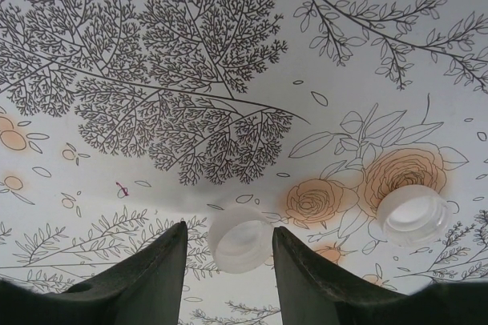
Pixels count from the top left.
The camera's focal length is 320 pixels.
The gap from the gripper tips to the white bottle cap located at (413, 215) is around 9 cm.
